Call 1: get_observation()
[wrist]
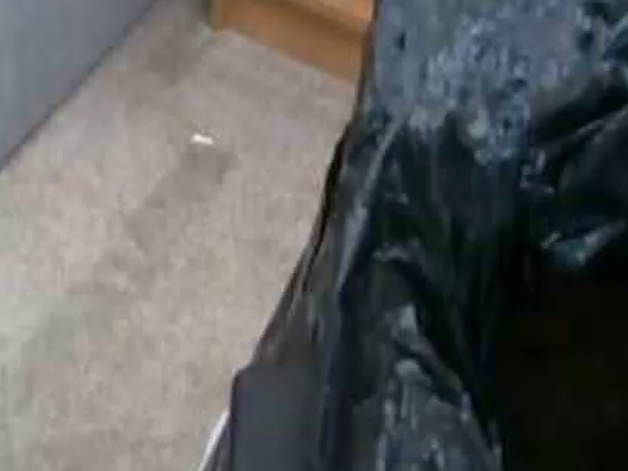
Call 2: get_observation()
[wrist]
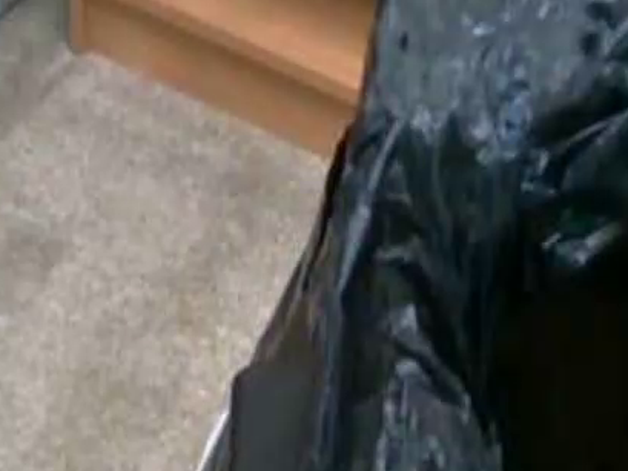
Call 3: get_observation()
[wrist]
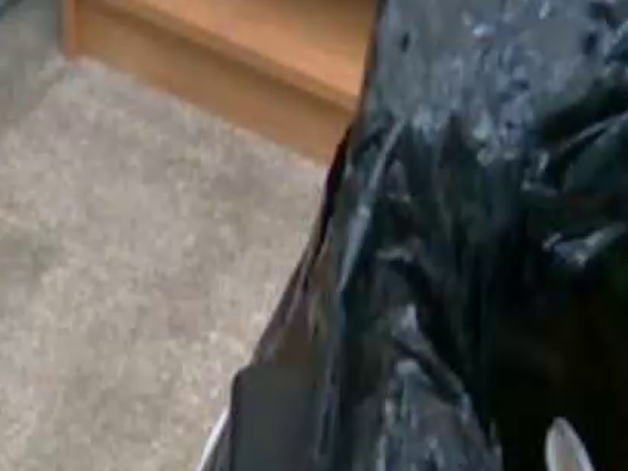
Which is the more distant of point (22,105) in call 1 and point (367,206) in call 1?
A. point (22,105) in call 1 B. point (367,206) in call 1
A

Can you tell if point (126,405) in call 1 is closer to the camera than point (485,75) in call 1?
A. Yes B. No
B

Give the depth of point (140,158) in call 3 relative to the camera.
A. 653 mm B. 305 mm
A

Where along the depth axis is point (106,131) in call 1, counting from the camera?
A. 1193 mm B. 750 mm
B

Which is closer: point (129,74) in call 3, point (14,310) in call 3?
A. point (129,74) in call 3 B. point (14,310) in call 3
B

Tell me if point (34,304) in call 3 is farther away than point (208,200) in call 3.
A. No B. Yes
A

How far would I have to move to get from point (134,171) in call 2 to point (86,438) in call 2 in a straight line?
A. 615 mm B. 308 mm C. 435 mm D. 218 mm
D

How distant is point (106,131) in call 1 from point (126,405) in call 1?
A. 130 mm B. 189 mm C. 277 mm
C

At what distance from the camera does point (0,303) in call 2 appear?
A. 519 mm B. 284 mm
A

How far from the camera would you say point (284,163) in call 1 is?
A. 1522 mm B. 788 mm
B

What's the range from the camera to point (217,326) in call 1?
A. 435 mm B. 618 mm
B

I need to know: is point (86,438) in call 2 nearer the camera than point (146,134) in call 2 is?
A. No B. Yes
B

